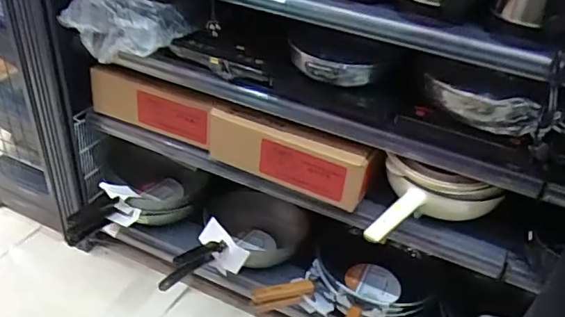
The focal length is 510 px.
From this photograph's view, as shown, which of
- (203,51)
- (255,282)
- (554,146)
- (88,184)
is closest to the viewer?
(554,146)

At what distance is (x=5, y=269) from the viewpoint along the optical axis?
1783 mm

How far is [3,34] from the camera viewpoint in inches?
56.30

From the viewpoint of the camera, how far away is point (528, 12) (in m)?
0.916

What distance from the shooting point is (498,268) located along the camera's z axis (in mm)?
1171

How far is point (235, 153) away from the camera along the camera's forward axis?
4.278ft

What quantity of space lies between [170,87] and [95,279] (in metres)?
0.813

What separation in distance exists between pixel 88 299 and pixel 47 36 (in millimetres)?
884

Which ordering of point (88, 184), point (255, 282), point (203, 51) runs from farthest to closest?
1. point (88, 184)
2. point (255, 282)
3. point (203, 51)

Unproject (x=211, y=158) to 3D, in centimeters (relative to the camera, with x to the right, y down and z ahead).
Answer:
(-19.3, -0.1, 139.1)

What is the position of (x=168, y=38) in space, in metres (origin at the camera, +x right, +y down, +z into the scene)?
(-0.276, -0.292, 1.246)

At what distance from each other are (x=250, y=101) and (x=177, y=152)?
341mm

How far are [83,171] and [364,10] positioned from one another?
109.5 cm

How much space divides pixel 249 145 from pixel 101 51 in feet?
1.412

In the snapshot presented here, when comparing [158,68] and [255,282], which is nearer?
[158,68]

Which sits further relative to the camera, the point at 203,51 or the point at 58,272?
the point at 58,272

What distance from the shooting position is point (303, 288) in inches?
52.03

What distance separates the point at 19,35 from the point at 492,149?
1.203 m

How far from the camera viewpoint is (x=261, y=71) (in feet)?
3.876

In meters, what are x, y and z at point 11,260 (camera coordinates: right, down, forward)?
(-0.952, 0.358, 1.802)

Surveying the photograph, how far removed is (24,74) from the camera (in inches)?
57.19

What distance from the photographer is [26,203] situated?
1913 mm

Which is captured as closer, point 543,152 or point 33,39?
point 543,152
